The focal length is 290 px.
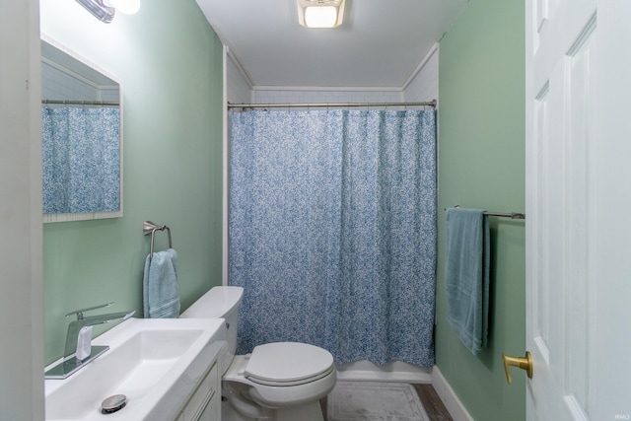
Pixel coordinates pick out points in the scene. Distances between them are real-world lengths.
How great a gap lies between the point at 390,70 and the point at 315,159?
1053 millimetres

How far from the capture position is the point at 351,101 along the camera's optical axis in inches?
107

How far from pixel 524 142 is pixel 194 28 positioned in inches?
67.8

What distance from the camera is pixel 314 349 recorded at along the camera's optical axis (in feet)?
5.19

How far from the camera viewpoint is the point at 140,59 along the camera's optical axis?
112cm

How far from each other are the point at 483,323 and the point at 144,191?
159cm

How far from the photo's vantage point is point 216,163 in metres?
1.92

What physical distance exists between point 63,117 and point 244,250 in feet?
4.69

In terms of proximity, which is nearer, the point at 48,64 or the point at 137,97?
the point at 48,64

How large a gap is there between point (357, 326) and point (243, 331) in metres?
0.83

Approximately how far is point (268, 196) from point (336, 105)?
81 centimetres

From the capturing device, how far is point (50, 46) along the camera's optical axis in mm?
742

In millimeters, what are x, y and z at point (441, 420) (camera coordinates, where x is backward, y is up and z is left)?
(-1739, -1268, -759)

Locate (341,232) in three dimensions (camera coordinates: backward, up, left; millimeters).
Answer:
(-2074, -156, -188)

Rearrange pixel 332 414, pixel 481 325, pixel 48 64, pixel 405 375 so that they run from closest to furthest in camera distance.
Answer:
pixel 48 64, pixel 481 325, pixel 332 414, pixel 405 375

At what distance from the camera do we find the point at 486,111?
4.55ft

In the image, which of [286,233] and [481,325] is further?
[286,233]

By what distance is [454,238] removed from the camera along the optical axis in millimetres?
1553

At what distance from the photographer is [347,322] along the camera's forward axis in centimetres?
209

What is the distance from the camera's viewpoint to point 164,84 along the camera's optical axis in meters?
1.29

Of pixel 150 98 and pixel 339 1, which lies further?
pixel 339 1

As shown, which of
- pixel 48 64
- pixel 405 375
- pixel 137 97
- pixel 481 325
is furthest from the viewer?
pixel 405 375

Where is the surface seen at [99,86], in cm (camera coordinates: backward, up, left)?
(-90, 39, 68)
